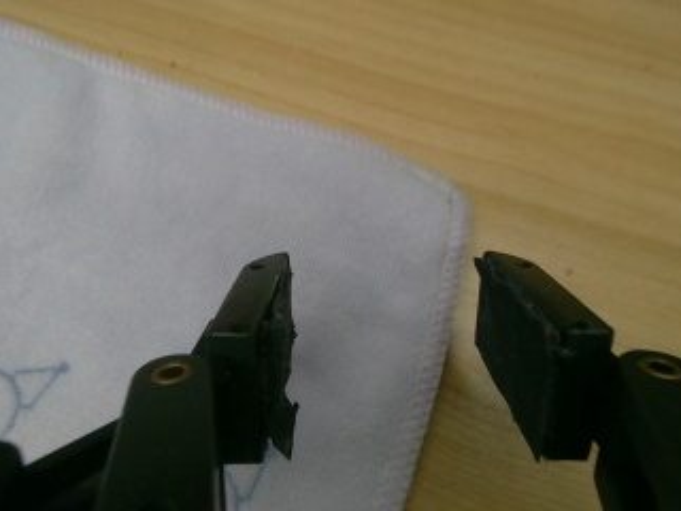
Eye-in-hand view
Can you tell how far the surface at (596, 145) is from the camera?
Its depth is about 15.3 cm.
What's the straight distance from the surface at (260, 109) over to the surface at (675, 84)?
Close to 15.0 cm.
I want to know how far the surface at (613, 192) is from the surface at (422, 241).
Straight line: 6.6 cm.
Work out how far the surface at (388, 305) is from the camera's viewpoint.
The depth is 12.9 cm.
Now find how far the surface at (537, 262) is from the surface at (596, 145).
Around 5.1 cm, point to point.
In terms of depth, which comes first from the camera: the surface at (422, 241) or the surface at (675, 84)?
the surface at (422, 241)
